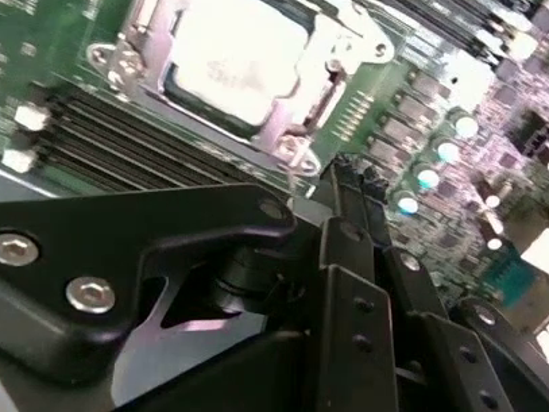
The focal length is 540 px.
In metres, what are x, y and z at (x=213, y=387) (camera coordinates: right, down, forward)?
(-0.008, 0.024, 0.071)

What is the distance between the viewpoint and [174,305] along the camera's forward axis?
10.4 centimetres

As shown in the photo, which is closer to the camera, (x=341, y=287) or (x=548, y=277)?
(x=341, y=287)

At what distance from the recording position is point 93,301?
0.071m

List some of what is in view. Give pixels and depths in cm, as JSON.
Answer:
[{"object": "cover", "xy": [328, 87], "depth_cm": 20.9}]

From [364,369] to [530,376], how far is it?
4.5 cm

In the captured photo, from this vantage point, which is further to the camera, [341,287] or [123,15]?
[123,15]

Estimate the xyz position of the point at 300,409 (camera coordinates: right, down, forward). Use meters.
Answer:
(0.004, 0.028, 0.072)

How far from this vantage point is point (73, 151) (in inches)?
9.18

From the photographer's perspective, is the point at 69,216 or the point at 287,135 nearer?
the point at 69,216

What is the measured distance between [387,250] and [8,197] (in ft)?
0.564

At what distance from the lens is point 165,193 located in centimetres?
10.1

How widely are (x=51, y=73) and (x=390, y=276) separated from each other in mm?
169

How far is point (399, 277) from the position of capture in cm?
11.3

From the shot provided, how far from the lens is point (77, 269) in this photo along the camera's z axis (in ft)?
0.247

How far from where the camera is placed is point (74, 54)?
21.6 cm

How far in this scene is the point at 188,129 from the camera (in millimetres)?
227

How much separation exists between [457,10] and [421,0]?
1.4 cm
